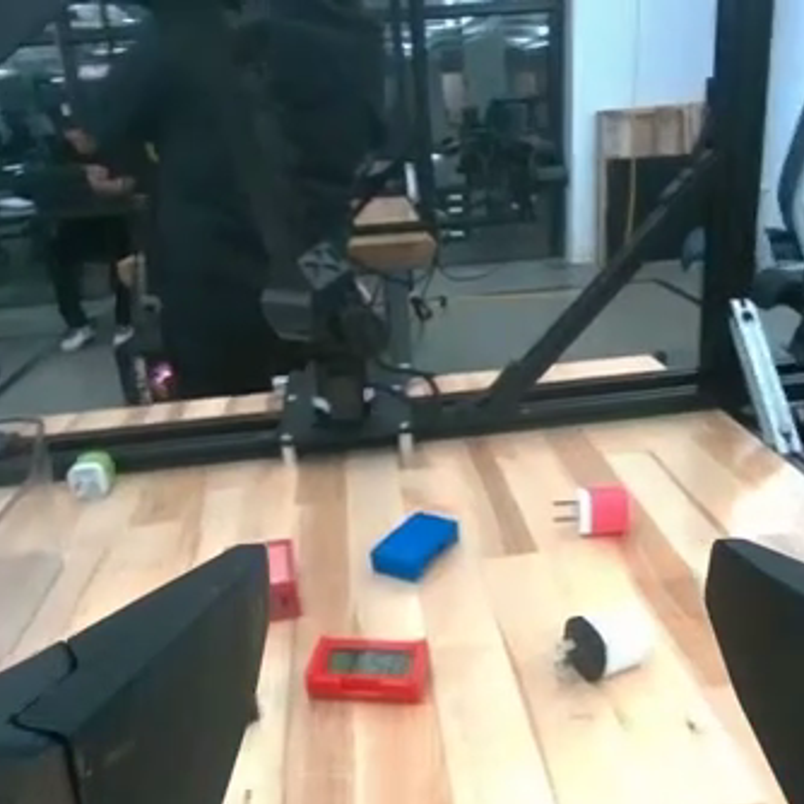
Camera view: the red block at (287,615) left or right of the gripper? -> The answer is left.
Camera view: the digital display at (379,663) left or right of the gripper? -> The answer is left.
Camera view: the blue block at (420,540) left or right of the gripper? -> The answer is left.
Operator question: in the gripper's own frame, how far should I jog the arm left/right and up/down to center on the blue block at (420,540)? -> Go 1.8 centimeters left and 19.6 centimeters down.
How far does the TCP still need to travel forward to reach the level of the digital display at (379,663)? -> Close to 26.4 centimeters.
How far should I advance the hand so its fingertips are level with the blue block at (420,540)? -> Close to 39.2 centimeters.
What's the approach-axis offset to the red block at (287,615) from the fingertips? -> 32.9 centimeters from the fingertips.
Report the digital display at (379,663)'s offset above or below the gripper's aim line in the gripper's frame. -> Shift 20.6 centimeters down.
